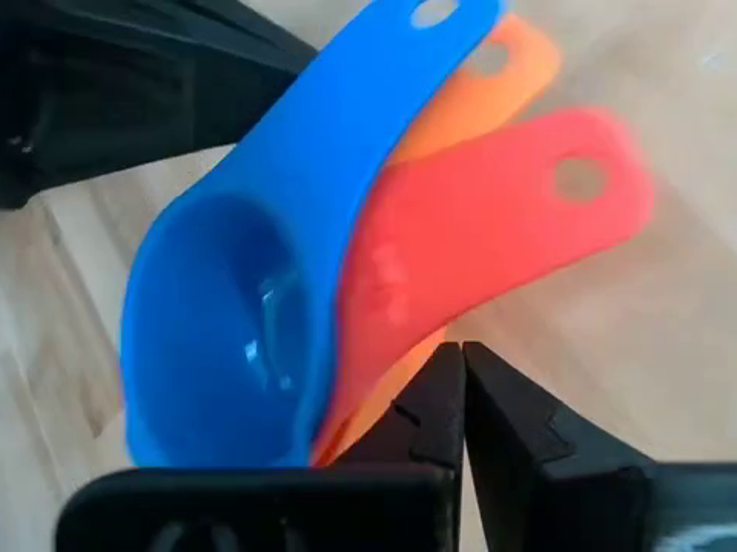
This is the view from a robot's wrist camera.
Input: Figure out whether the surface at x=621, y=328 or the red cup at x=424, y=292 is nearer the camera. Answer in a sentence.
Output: Of the red cup at x=424, y=292 and the surface at x=621, y=328, nearest the camera position is the red cup at x=424, y=292.
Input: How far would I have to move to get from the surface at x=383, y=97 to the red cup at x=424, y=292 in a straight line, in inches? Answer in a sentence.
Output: The direct distance between the surface at x=383, y=97 and the red cup at x=424, y=292 works out to 1.6 in.
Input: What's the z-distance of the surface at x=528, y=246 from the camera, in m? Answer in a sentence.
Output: The camera sees the surface at x=528, y=246 at a depth of 0.089 m.
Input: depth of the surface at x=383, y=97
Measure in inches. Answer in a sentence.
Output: The surface at x=383, y=97 has a depth from the camera of 4.0 in.
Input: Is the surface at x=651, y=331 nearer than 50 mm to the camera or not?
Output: no
